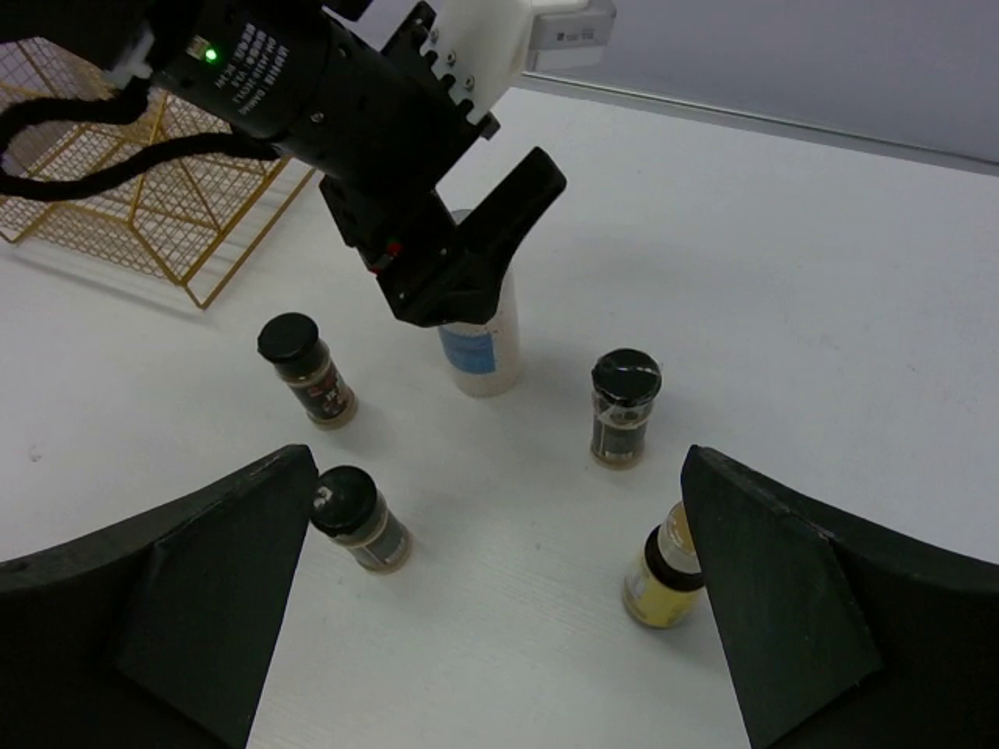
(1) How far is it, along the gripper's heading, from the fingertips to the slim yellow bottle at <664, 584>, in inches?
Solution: about 1.6 inches
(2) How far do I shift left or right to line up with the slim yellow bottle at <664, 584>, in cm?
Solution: right 8.5 centimeters
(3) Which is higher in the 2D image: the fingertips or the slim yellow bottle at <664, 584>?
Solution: the fingertips
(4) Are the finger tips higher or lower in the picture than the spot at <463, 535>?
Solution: higher
